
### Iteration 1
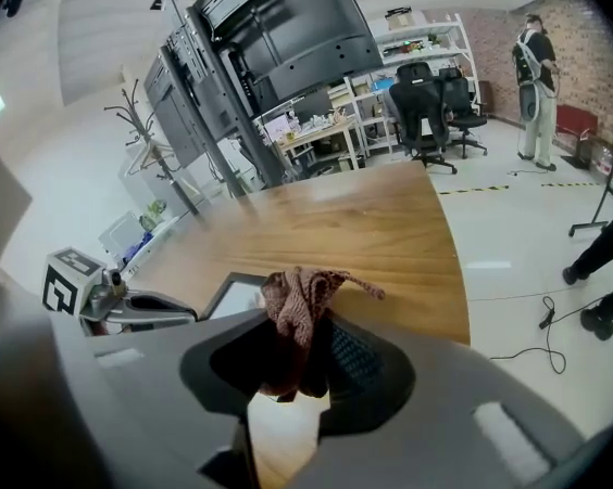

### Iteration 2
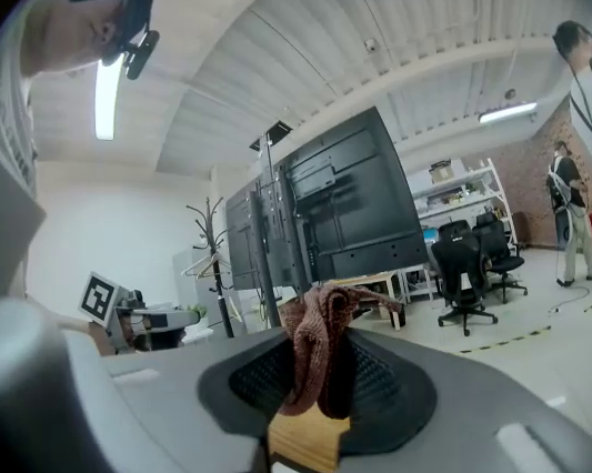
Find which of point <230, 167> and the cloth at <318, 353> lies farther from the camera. Point <230, 167>.
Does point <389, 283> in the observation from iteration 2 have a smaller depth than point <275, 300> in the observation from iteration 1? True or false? False.
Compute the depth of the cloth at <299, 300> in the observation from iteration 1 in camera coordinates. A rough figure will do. 9 cm.
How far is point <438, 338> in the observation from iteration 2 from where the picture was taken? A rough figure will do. 118 cm.
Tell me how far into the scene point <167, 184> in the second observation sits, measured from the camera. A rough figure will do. 232 cm.
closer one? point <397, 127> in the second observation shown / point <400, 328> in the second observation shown Point <400, 328> in the second observation shown.
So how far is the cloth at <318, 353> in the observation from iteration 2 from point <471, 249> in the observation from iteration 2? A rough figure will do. 188 cm.
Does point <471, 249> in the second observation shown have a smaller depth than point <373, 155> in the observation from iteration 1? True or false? True.
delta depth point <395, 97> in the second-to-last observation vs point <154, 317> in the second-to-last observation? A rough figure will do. 93 cm.
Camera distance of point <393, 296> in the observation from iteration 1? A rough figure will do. 14 cm.
